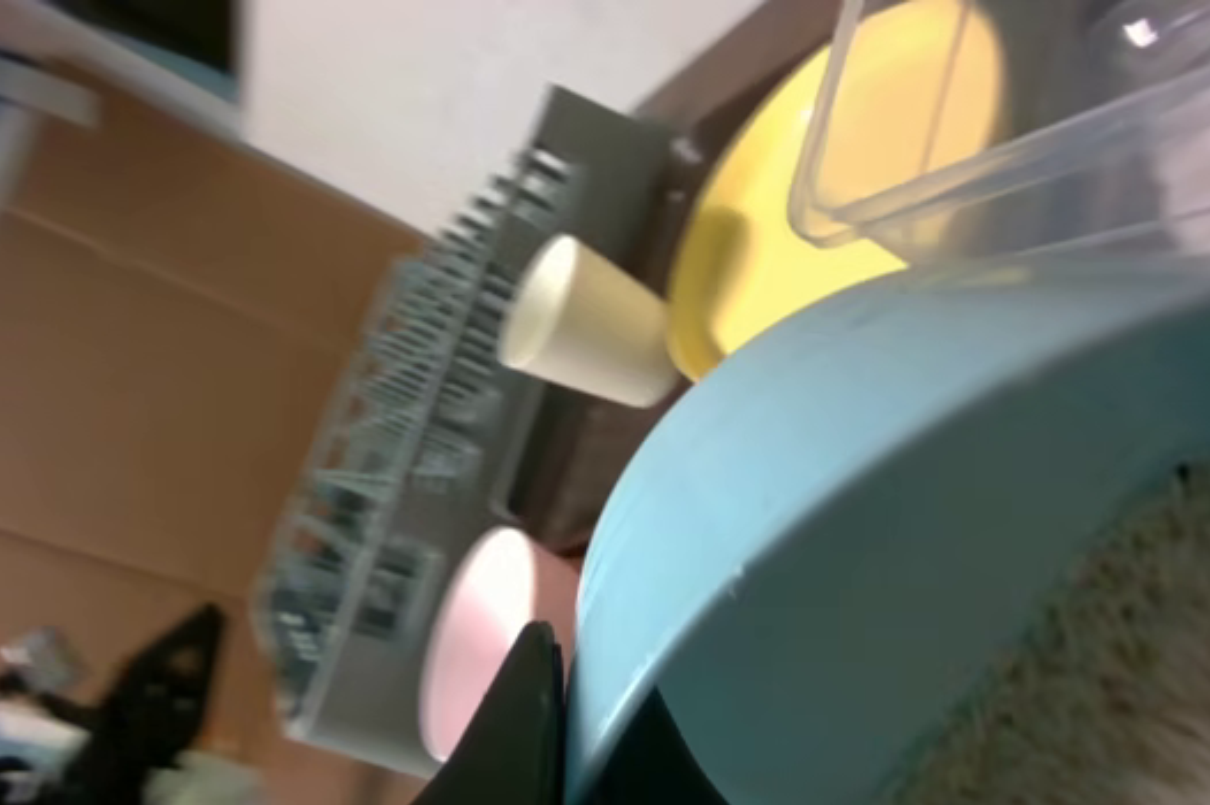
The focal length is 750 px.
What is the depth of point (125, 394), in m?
0.990
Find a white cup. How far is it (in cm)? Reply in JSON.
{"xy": [583, 336], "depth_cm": 37.3}
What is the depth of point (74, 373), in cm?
96.8
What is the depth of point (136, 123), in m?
1.003
